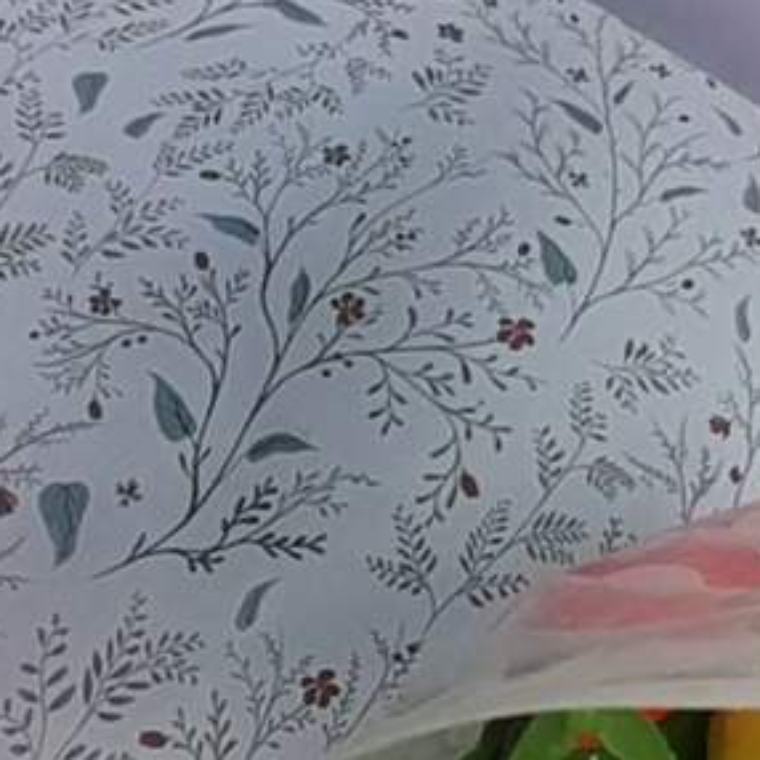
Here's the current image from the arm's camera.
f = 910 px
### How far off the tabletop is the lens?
about 32.4 cm

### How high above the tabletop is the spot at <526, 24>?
about 0.0 cm

